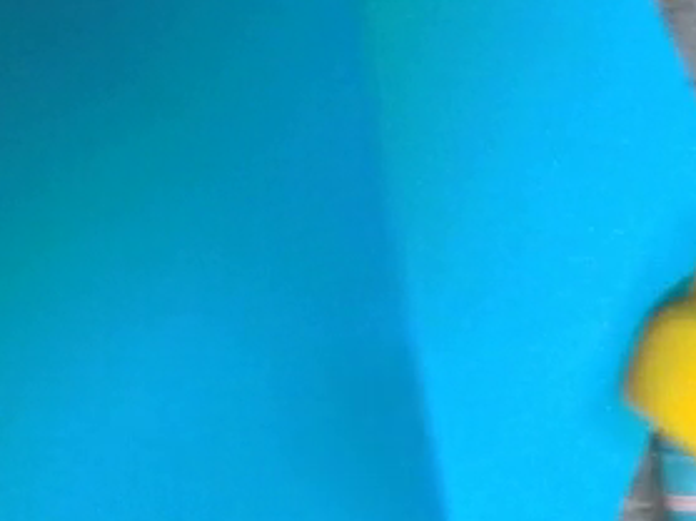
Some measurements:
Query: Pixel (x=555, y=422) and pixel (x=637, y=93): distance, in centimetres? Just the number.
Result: 4.7
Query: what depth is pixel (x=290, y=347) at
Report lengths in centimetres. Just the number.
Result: 13.4
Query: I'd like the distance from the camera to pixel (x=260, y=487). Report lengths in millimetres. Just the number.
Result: 142
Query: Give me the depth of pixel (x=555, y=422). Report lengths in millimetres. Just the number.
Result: 134
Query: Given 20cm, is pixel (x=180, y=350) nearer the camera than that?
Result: yes
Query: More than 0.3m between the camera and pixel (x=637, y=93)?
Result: no
